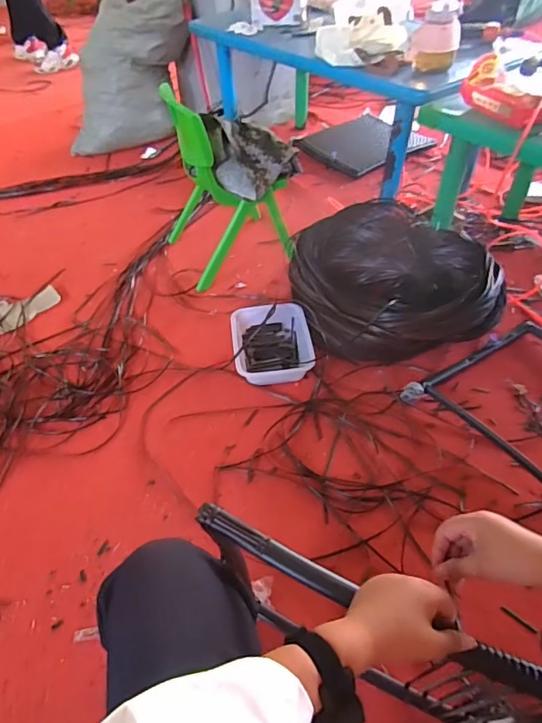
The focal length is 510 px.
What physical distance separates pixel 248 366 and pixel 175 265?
0.561 metres

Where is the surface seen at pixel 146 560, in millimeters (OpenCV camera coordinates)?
(-140, 224, 542)

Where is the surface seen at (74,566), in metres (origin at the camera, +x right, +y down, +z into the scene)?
(-0.411, 0.430, 1.005)

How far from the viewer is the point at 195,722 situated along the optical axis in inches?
13.21

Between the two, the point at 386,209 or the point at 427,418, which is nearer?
the point at 427,418

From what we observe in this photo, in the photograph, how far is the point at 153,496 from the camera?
1.130 m

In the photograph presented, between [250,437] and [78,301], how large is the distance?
804 millimetres

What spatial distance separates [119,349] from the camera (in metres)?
1.459

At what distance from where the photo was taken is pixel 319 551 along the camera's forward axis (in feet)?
3.339

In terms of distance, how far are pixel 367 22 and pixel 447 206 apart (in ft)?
1.895

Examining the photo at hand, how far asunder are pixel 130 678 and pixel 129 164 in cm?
223.1

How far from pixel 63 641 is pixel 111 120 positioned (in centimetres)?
216.4

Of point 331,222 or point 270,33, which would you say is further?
point 270,33

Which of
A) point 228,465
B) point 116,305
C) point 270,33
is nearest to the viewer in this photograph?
point 228,465

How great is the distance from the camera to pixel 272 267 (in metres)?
1.794

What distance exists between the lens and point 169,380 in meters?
1.365

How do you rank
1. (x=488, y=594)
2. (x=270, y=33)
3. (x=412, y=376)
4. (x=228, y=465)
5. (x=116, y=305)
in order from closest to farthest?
(x=488, y=594) → (x=228, y=465) → (x=412, y=376) → (x=116, y=305) → (x=270, y=33)

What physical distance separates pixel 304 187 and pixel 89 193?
2.849 feet

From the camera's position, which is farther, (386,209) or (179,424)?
(386,209)

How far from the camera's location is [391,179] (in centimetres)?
172.1

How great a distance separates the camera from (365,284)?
1.635 m

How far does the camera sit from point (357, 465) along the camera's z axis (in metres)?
1.165

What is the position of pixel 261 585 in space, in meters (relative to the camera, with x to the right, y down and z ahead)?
(-0.019, 0.429, 0.929)
